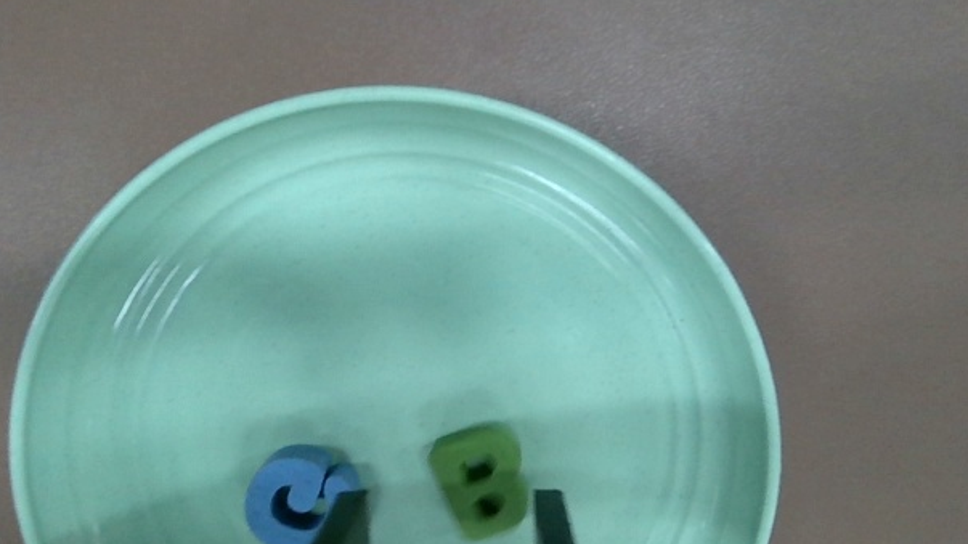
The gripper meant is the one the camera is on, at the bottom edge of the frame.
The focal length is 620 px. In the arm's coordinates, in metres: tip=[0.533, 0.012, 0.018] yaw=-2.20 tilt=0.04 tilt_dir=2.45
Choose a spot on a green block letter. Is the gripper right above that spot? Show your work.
Green block letter: at (480, 482)
Going straight down, the gripper lands at: (451, 500)
Offset right in the image ≈ 0.009 m
Offset up in the image ≈ 0.005 m
Image right, in the arm's axes = (cos(yaw), sin(yaw)) = (cos(-2.20), sin(-2.20)) = (-0.589, -0.808)
Image up, in the arm's axes = (-sin(yaw), cos(yaw)) = (0.808, -0.589)
Move = offset right × image right + offset up × image up = 0.009 × (-0.589, -0.808) + 0.005 × (0.808, -0.589) = (-0.001, -0.010) m
Target = tip + move = (0.533, 0.012) + (-0.001, -0.010) = (0.532, 0.002) m
Length of the move = √((-0.001)² + (-0.010)²) = 0.010 m
Lined up (within 0.02 m)? 0.010 < 0.02, so yes
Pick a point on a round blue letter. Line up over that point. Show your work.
Round blue letter: at (299, 498)
Going straight down, the gripper lands at: (451, 500)
Offset right in the image ≈ -0.043 m
Offset up in the image ≈ 0.000 m
Image right, in the arm's axes = (cos(yaw), sin(yaw)) = (cos(-2.20), sin(-2.20)) = (-0.589, -0.808)
Image up, in the arm's axes = (-sin(yaw), cos(yaw)) = (0.808, -0.589)
Move = offset right × image right + offset up × image up = -0.043 × (-0.589, -0.808) + 0.000 × (0.808, -0.589) = (0.025, 0.035) m
Target = tip + move = (0.533, 0.012) + (0.025, 0.035) = (0.558, 0.047) m
Length of the move = √(0.025² + 0.035²) = 0.043 m
Lined up before moving (within 0.02 m)? 0.043 ≥ 0.02, so no
